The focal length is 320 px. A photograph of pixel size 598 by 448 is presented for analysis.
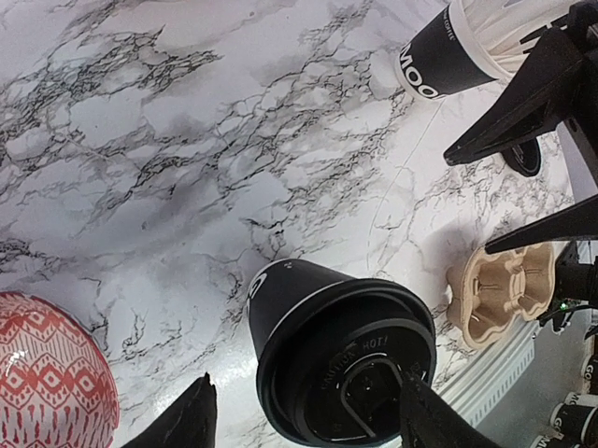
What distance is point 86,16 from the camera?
175 mm

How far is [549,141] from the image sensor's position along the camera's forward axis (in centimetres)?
42.5

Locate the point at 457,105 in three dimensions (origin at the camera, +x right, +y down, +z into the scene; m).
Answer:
(0.179, -0.147, 0.321)

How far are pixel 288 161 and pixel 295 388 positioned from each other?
17.4cm

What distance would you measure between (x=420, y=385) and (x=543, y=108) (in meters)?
0.135

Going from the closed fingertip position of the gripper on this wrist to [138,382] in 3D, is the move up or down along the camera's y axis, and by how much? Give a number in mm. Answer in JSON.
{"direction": "down", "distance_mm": 59}

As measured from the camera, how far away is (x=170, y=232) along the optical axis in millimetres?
207

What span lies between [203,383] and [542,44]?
0.174m

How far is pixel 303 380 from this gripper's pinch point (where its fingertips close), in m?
0.014

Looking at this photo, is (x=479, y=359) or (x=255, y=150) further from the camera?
(x=479, y=359)

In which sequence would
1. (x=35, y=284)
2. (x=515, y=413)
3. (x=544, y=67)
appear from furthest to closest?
(x=515, y=413)
(x=35, y=284)
(x=544, y=67)

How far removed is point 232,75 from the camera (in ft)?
0.736

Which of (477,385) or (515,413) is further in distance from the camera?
(515,413)

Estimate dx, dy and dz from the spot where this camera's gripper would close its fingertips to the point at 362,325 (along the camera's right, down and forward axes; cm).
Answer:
(2.0, -1.8, 1.8)

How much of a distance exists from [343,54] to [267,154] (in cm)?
12.8

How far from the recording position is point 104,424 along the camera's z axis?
13.7 centimetres

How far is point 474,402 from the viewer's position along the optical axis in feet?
1.087

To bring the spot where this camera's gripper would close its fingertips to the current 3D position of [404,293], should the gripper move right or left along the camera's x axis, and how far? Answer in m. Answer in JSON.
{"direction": "right", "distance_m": 0.042}

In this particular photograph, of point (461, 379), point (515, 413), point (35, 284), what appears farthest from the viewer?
point (515, 413)

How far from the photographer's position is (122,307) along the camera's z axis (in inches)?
7.54

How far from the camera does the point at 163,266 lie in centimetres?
20.4

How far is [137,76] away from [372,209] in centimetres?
22.1

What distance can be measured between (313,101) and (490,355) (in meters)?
0.370

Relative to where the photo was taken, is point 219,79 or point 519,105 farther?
point 219,79

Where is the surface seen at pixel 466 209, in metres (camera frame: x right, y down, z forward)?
(0.179, -0.023, 0.318)

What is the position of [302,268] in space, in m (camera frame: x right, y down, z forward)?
(-0.002, 0.023, 0.193)

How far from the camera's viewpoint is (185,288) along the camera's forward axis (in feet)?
0.687
